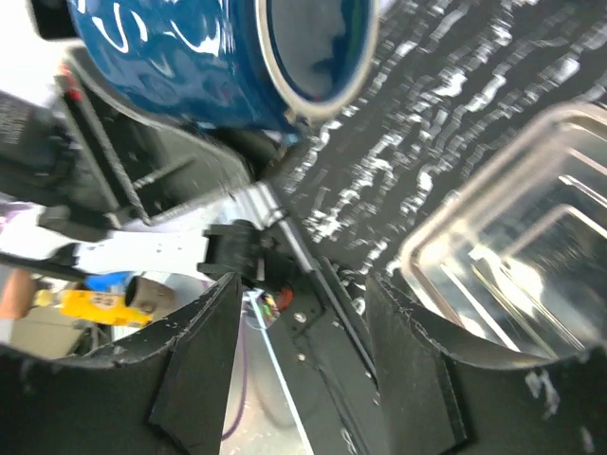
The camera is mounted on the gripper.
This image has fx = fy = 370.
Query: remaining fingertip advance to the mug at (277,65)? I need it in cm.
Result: 2.5 centimetres
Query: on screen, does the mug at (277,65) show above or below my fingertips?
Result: above
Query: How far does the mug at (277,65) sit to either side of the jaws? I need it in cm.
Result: 0.7 centimetres left
